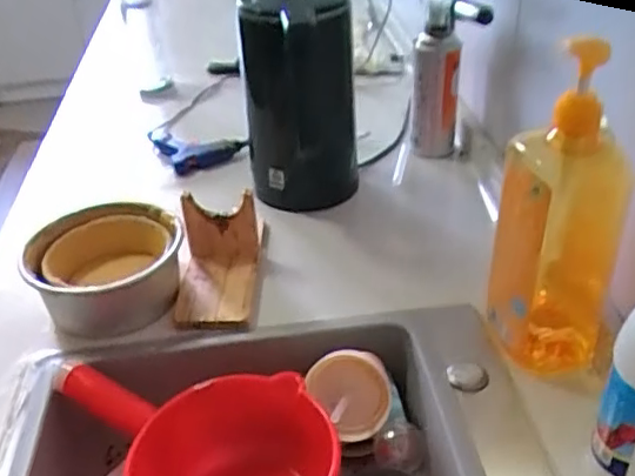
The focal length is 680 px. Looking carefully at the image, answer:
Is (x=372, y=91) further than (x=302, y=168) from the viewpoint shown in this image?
Yes

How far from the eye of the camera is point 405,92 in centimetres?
123.8

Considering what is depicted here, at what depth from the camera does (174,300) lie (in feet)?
2.36

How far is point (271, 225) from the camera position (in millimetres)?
862

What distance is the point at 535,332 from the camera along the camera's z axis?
2.018 feet

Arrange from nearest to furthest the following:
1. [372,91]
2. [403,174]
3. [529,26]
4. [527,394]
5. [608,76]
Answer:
1. [608,76]
2. [527,394]
3. [529,26]
4. [403,174]
5. [372,91]

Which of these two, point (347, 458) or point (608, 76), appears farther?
point (347, 458)

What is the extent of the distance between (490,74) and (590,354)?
0.51 meters

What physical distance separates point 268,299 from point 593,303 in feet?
1.12

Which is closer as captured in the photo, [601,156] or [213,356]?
[601,156]

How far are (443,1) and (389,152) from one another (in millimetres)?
260

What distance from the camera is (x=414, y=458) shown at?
2.022 ft

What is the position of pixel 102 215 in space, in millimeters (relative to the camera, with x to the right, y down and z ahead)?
(-245, -26, 775)

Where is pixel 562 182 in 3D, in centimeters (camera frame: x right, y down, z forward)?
(20.0, -4.5, 55.5)

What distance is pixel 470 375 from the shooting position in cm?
63.1

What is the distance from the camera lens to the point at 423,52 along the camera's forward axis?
0.94 meters

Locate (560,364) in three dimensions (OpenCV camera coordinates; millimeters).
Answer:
(222, 116, 623)

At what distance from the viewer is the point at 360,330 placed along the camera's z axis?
67.8 cm

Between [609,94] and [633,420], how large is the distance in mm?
249

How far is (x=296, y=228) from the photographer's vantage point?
0.85m

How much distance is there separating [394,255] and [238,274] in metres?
0.18

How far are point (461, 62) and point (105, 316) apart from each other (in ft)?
1.93

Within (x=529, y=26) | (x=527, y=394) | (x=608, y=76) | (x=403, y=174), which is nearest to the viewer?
(x=608, y=76)
